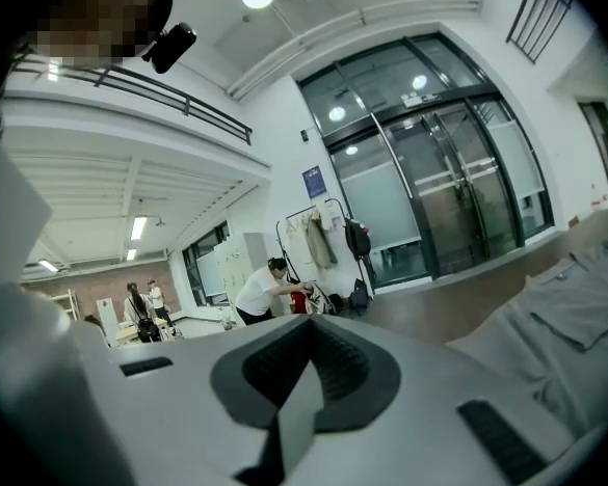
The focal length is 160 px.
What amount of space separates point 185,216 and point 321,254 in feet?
11.479

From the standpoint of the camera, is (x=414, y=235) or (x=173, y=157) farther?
(x=414, y=235)

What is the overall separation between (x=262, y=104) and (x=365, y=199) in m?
2.830

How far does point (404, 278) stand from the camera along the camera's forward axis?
6.798 feet

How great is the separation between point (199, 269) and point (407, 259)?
568.4cm

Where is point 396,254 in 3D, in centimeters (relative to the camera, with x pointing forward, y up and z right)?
(213.5, -18.4, 138.3)

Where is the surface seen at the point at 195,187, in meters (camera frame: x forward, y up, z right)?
(2.393, 0.974, -1.922)

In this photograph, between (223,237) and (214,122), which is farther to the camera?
(223,237)

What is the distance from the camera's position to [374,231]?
7.295ft

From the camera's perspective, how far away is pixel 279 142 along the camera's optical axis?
2422 millimetres

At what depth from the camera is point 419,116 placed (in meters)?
1.615

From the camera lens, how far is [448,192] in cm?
163.5

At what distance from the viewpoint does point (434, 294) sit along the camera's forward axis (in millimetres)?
1488

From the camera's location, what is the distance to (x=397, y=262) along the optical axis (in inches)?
84.21

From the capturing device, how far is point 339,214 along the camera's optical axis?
208.5 centimetres

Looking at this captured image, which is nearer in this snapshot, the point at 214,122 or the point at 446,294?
the point at 446,294

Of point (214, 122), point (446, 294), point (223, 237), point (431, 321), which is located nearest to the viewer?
point (431, 321)

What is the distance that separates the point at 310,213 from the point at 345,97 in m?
2.324

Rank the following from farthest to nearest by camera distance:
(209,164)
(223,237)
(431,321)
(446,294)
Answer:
(223,237)
(209,164)
(446,294)
(431,321)

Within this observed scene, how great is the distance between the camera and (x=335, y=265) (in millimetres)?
2193

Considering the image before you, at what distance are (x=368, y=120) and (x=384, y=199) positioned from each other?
128.2 centimetres

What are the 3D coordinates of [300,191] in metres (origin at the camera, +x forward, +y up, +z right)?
(2.329, 0.788, -0.050)

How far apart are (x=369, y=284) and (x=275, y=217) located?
1828 millimetres
